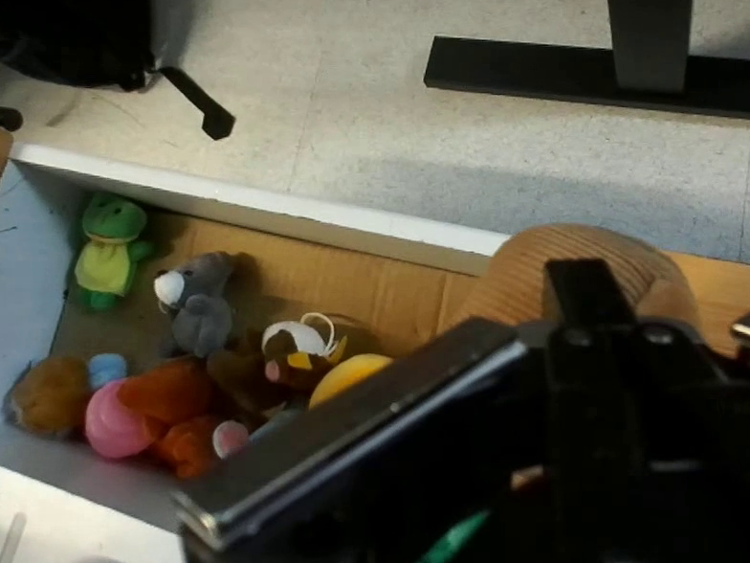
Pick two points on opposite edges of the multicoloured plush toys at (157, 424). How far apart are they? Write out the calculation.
Physical size ≈ 7.2 cm
Endpoints: (89, 442), (208, 411)
Size in pixels = √((208 − 89)² + (442 − 411)²) = 123 px
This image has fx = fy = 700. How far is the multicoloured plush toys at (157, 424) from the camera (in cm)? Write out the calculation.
Depth = focal length × physical size ÷ size in pixels = 700 × 7.2 ÷ 123 = 41.0 cm
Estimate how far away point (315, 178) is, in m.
0.990
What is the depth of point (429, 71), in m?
0.993
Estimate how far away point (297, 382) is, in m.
0.380
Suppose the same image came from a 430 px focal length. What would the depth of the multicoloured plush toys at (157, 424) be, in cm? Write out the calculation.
Depth = focal length × physical size ÷ size in pixels = 430 × 7.2 ÷ 123 = 25.2 cm
